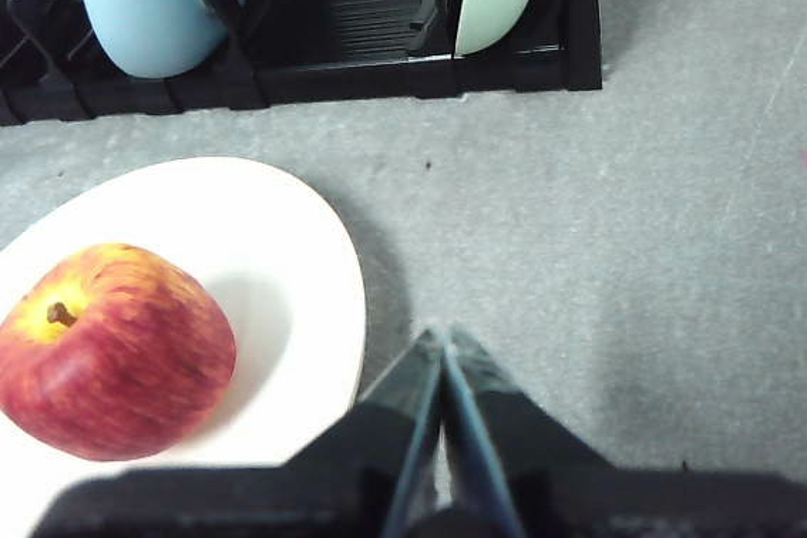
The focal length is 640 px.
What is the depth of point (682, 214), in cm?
25.2
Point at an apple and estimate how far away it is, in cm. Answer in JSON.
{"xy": [110, 353], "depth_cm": 19.9}
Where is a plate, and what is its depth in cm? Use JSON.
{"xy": [298, 265], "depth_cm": 27.3}
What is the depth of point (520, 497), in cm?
6.9
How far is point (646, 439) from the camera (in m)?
0.208
